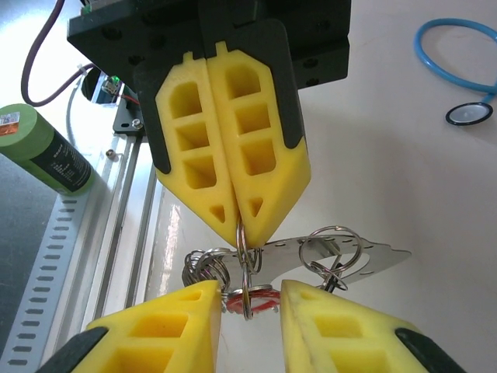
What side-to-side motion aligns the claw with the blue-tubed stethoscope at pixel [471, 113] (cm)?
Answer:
26.3 to the right
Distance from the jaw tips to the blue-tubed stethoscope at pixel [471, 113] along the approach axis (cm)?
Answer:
29.4
